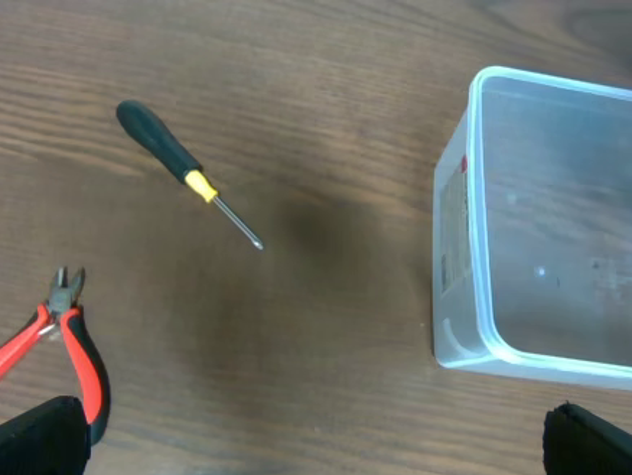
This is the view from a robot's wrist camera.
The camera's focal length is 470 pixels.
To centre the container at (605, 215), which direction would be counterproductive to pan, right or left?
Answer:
left
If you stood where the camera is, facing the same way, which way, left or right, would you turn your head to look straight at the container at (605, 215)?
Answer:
right
